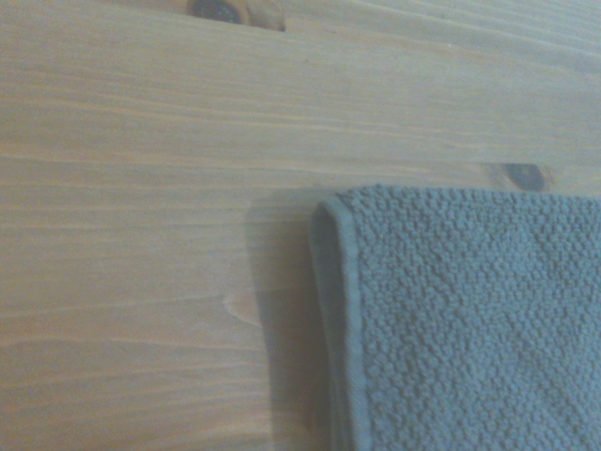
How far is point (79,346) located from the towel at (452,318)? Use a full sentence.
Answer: The distance from point (79,346) to the towel at (452,318) is 4.7 inches.
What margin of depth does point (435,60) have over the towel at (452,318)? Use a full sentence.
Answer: From the viewpoint, point (435,60) is farther than the towel at (452,318) by approximately 1.8 inches.
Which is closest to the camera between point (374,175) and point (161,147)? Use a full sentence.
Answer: Comparing point (374,175) with point (161,147), the nearer to the camera is point (161,147).
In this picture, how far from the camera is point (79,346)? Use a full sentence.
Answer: Looking through the camera, point (79,346) is about 6.1 inches away.
